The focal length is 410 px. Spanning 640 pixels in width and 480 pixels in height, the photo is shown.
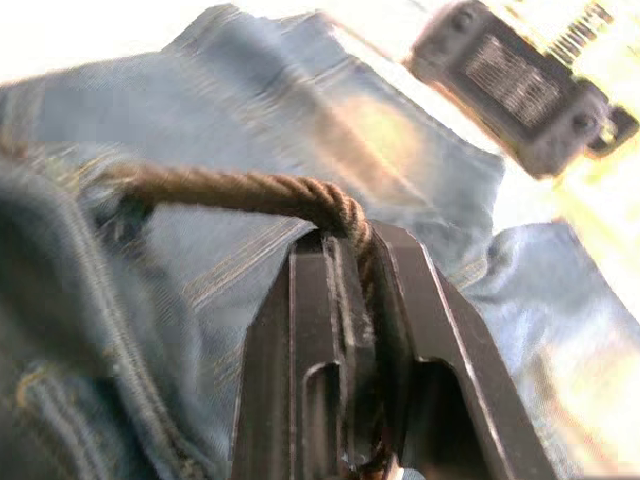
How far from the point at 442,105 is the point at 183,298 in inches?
16.66

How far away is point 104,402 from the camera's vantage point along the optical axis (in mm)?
135

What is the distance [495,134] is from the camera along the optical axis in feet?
1.60

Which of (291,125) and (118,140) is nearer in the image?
(118,140)

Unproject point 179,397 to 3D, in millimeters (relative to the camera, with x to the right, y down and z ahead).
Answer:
(-50, 56, 147)

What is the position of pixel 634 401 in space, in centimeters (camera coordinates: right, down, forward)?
(22.0, 11.3, 29.1)

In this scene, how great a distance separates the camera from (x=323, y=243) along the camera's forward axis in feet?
0.25

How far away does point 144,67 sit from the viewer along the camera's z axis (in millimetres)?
265

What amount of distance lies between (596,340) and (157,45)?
0.39 meters

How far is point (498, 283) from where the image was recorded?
0.925 feet

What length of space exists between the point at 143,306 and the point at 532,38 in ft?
1.65

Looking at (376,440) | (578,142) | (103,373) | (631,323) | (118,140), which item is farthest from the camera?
(578,142)

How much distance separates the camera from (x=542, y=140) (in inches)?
18.27

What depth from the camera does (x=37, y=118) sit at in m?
0.20

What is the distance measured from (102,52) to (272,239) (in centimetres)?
17.2

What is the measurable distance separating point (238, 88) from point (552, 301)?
279 millimetres

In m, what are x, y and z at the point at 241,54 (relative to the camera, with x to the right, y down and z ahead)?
(-0.062, -0.147, 0.325)

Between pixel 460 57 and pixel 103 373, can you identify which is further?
pixel 460 57

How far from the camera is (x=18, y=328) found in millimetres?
139

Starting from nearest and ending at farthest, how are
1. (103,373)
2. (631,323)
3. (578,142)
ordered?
(103,373)
(631,323)
(578,142)

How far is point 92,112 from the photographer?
8.70 inches

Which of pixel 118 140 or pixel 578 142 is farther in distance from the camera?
pixel 578 142

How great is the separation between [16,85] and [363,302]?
23.3 centimetres
